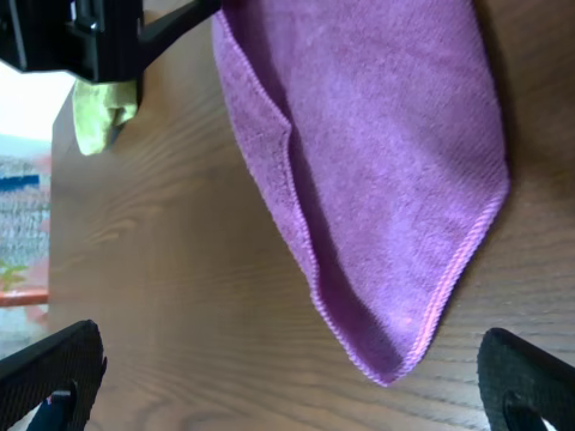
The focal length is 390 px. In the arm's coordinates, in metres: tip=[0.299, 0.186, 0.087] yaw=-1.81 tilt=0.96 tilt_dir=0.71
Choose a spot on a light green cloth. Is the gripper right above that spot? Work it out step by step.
Light green cloth: pixel (103, 101)
Spot straight below the gripper: (471, 311)
Error right in the picture: about -0.403 m
Error up in the picture: about 0.191 m
Picture right, in the arm's axes = (cos(yaw), sin(yaw)) = (cos(-1.81), sin(-1.81)) = (-0.237, -0.972)
Picture up, in the arm's axes = (-sin(yaw), cos(yaw)) = (0.972, -0.237)
Move = error right * picture right + error up * picture up = -0.403 * (-0.237, -0.972) + 0.191 * (0.972, -0.237) = (0.281, 0.346) m
New position = tip + move = (0.299, 0.186) + (0.281, 0.346) = (0.580, 0.532) m
Distance to move = sqrt(0.281^2 + 0.346^2) = 0.446 m
Lined up (within 0.02 m)? 0.446 >= 0.02, so no
